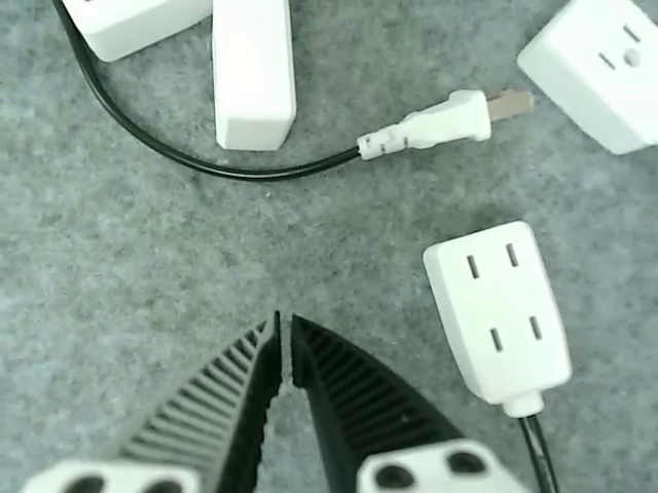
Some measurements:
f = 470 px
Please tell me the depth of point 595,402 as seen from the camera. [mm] That's 177 mm.
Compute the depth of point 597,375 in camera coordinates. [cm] Around 17.7 cm.
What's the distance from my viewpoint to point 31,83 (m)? Close to 0.166 m.
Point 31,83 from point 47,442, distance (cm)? It's about 12.7 cm.
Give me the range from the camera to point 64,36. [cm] It's roughly 16.7 cm from the lens.
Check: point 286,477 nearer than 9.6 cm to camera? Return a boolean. False
